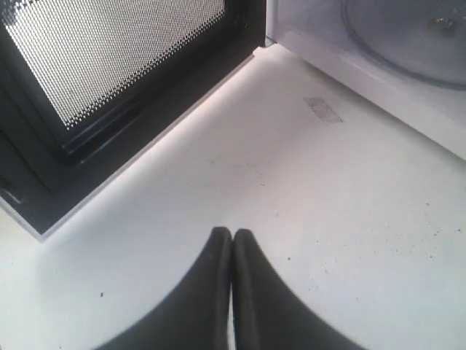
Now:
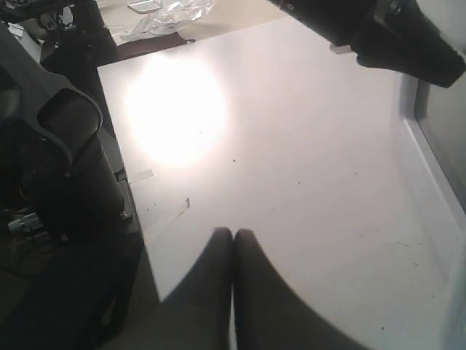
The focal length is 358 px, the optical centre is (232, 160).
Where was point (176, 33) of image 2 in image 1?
out of view
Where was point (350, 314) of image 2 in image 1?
[195, 259]
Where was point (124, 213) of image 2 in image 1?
out of view
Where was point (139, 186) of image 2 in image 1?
out of view
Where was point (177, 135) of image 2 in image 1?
out of view
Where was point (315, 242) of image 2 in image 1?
[161, 187]
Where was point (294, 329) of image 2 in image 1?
on the gripper
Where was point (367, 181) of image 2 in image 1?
[215, 108]
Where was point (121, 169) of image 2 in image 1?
out of view
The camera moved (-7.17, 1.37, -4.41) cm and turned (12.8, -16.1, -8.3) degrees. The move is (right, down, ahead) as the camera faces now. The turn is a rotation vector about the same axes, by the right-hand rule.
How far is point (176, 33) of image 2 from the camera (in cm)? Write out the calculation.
Match in image 1: out of view, so can't triangulate
Depth by eye ~ 94.2 cm
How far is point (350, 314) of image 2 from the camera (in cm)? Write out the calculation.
Match in image 1: (195, 259)
Lens distortion: small
Corrected for the turn = (195, 259) rotated by (-12.8, 16.1, 8.3) degrees = (276, 354)
Parallax in x = 276 - 350 = -74 px
Pixels from centre = 276 - 232 = 44 px
Depth = (focal length * move right - pixels from centre * move ahead) / parallax = (358 * (-7.17) - 44 * (-4.41)) / (-74) = (-2566.86 - (-194.04)) / (-74) = -2372.82 / (-74) = 32.1 cm
